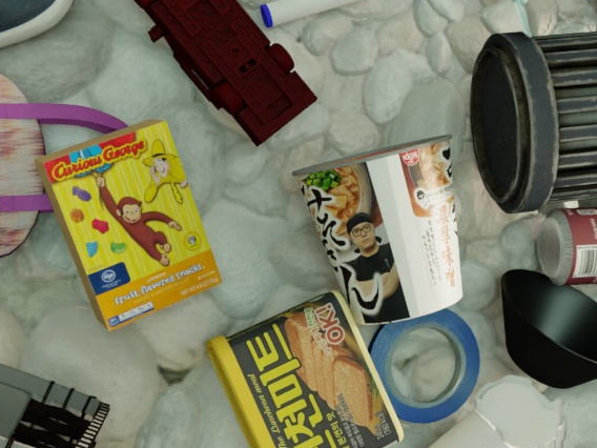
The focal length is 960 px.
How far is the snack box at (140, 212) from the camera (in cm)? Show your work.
Edge pixels: (97, 137), (164, 308)
Actual size: about 13.2 cm
Apparent size = sqrt((164 - 97)^2 + (308 - 137)^2) = 184 px
Distance = focal length * actual size / apparent size = 960 * 13.2 / 184 = 68.9 cm
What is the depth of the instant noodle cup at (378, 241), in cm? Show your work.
Edge pixels: (371, 151), (411, 317)
Actual size: about 13.0 cm
Apparent size = sqrt((411 - 371)^2 + (317 - 151)^2) = 171 px
Distance = focal length * actual size / apparent size = 960 * 13.0 / 171 = 73.0 cm
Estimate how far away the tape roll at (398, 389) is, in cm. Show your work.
Edge pixels: (377, 372), (478, 346)
Actual size: about 8.3 cm
Apparent size = sqrt((478 - 377)^2 + (372 - 346)^2) = 104 px
Distance = focal length * actual size / apparent size = 960 * 8.3 / 104 = 76.6 cm
